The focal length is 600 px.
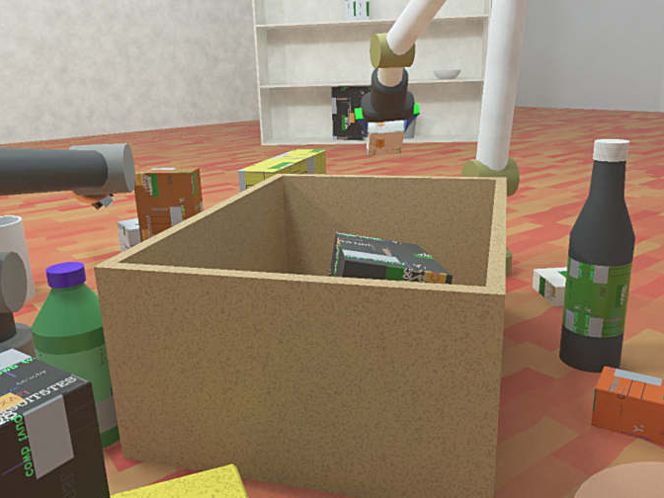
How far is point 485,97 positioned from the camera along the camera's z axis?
82.8 cm

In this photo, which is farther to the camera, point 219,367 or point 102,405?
point 102,405

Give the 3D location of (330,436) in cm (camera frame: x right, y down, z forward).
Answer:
(-0.1, 13.8, 44.4)

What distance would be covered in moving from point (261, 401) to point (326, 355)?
0.07 meters

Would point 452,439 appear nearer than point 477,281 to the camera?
Yes

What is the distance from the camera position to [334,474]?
45.3 cm

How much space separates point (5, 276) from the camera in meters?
0.63

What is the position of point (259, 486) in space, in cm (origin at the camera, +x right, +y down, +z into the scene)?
(-5.6, 18.4, 46.8)

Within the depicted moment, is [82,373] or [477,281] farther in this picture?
[477,281]

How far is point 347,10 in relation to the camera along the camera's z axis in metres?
2.39

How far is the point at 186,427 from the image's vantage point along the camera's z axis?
0.48 metres

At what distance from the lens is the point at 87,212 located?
1.39 metres

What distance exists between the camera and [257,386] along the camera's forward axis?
1.472ft

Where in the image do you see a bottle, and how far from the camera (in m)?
(599,267), 0.590 m

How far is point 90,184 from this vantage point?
75.7 centimetres

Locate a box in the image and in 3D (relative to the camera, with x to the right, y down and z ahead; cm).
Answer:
(384, 137), at (11.1, -23.3, 126.9)

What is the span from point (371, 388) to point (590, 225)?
30.3 cm

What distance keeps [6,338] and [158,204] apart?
304 millimetres
